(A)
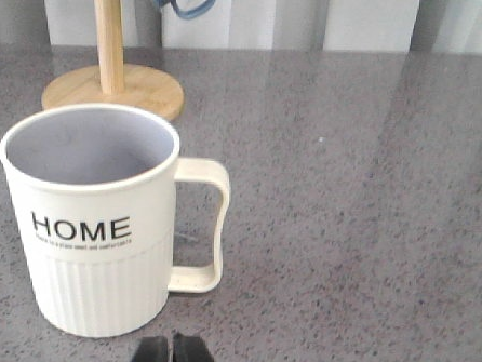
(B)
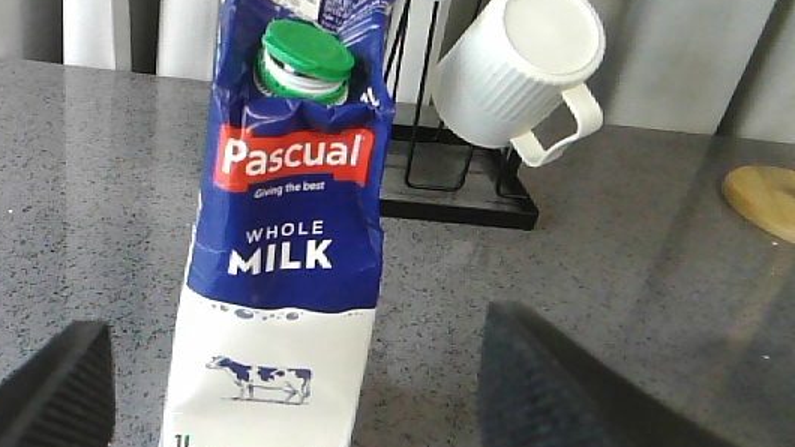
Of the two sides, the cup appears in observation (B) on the right.
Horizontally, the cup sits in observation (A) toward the left.
